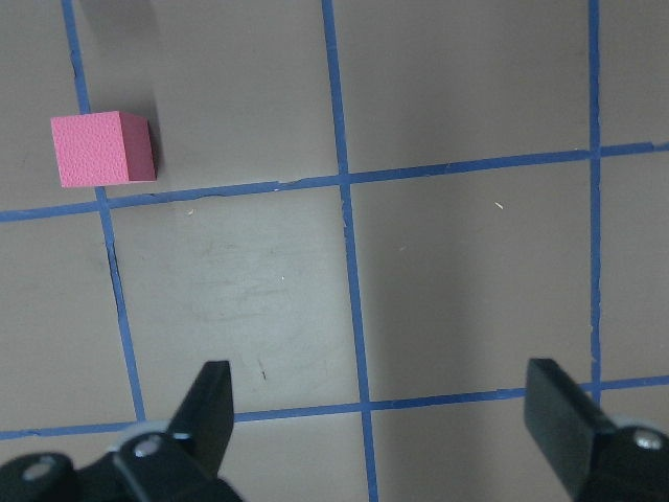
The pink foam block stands 60mm high.
